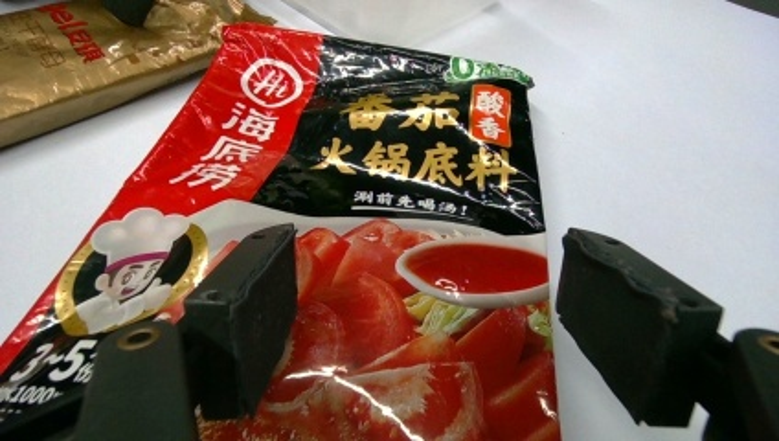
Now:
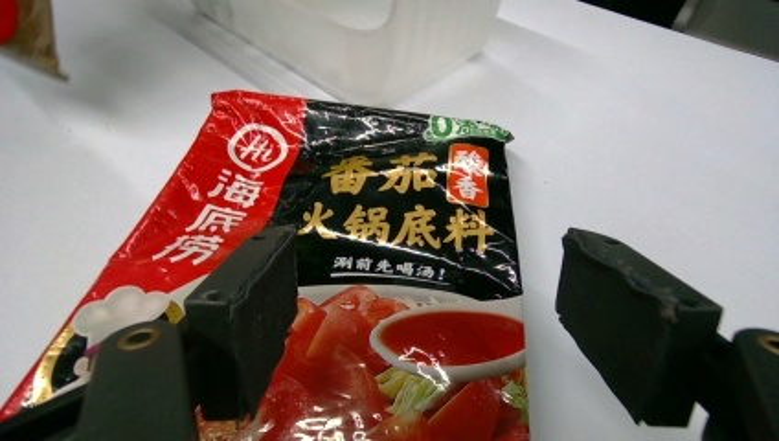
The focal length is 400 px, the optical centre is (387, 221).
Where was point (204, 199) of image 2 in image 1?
[219, 130]
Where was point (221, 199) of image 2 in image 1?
[236, 131]
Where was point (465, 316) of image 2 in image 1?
[489, 249]
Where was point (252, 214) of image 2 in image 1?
[268, 147]
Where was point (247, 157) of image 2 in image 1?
[260, 92]
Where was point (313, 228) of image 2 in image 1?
[331, 164]
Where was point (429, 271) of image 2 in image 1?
[451, 206]
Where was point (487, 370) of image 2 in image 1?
[512, 299]
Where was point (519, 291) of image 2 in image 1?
[541, 228]
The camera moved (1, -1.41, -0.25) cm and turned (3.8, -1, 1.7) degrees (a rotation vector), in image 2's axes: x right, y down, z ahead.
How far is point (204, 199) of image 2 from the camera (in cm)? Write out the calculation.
Match in image 1: (219, 130)
Lens distortion: small
Corrected for the turn = (219, 130) rotated by (-3.8, 1, -1.7) degrees = (227, 163)
Shift in y = 163 - 199 = -36 px
Pixels from centre = 163 - 221 = -58 px
Depth = (focal length × move down - pixels from centre × move ahead) / shift = (400 × (-1.41) - (-58) × (-0.25)) / (-36) = (-564 - 14.5) / (-36) = -578.5 / (-36) = 16.1 cm
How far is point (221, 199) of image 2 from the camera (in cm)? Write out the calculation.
Match in image 1: (236, 131)
Lens distortion: small
Corrected for the turn = (236, 131) rotated by (-3.8, 1, -1.7) degrees = (244, 163)
Shift in y = 163 - 199 = -36 px
Pixels from centre = 163 - 221 = -58 px
Depth = (focal length × move down - pixels from centre × move ahead) / shift = (400 × (-1.41) - (-58) × (-0.25)) / (-36) = (-564 - 14.5) / (-36) = -578.5 / (-36) = 16.1 cm
